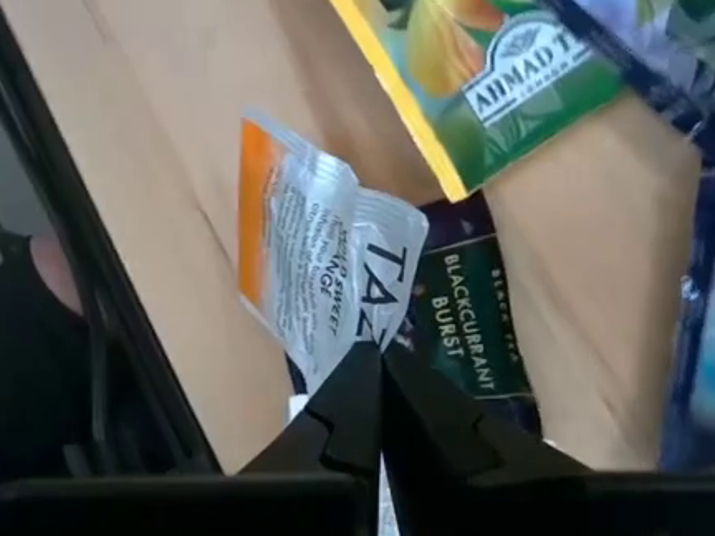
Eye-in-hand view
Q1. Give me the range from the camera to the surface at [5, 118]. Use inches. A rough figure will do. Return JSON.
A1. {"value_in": 9}

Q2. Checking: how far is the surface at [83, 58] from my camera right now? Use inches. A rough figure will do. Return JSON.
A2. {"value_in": 8}

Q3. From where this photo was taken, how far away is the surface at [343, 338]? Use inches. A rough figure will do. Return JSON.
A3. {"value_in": 5}

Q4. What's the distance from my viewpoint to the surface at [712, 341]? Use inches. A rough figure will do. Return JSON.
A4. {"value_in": 5}

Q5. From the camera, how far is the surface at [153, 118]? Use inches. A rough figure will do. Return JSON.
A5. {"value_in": 8}

